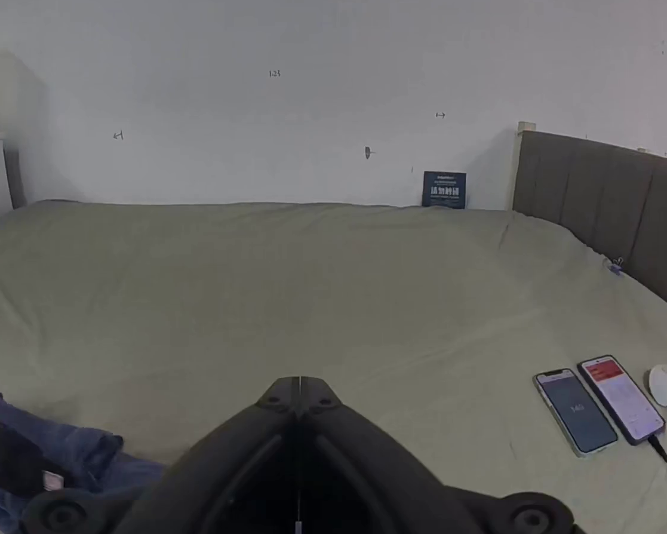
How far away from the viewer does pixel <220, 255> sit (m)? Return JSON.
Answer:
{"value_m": 0.723}
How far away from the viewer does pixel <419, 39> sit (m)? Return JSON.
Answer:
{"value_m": 1.010}
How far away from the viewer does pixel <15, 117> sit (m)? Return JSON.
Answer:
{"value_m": 0.985}
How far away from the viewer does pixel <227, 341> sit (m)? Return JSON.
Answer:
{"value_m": 0.463}
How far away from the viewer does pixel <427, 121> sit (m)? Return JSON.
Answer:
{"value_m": 1.141}
